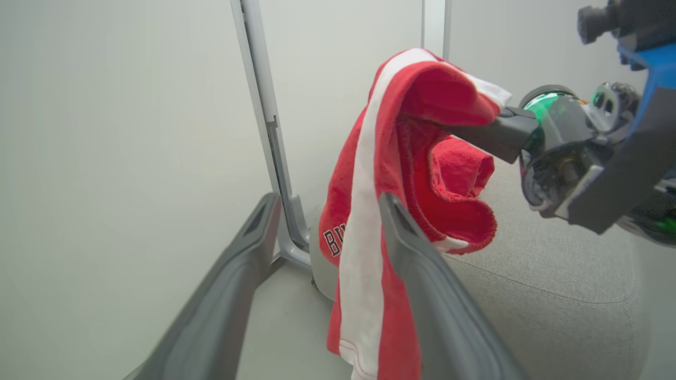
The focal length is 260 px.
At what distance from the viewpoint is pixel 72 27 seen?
373 mm

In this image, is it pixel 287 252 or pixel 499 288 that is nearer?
pixel 499 288

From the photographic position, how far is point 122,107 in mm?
448

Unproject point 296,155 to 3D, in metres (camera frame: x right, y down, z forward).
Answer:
(-0.135, -0.086, 0.822)

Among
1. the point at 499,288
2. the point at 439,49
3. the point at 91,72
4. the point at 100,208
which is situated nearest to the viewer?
the point at 499,288

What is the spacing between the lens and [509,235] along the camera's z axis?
1.264 ft

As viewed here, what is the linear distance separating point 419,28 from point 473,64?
0.336 metres

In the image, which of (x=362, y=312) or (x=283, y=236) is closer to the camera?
(x=362, y=312)

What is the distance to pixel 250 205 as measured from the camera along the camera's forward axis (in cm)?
71.1

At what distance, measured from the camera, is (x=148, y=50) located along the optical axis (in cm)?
46.2

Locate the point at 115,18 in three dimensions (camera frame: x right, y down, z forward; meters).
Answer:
(-0.377, -0.279, 0.414)

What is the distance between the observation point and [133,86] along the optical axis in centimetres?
45.6

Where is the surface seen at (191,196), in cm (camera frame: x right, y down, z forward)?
(-33.3, 3.3, 57.9)

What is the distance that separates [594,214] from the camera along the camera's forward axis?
0.126 meters

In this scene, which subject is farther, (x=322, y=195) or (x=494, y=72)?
(x=494, y=72)

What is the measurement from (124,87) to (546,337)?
751mm

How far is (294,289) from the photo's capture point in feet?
2.606

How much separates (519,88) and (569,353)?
1.165 meters

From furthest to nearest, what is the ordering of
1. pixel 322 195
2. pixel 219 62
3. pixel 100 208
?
pixel 322 195
pixel 219 62
pixel 100 208

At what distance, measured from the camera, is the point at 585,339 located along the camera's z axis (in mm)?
292

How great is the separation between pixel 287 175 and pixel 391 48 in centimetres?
77.2

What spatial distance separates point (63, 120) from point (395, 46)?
3.807 feet

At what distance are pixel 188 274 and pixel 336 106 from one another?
682 mm
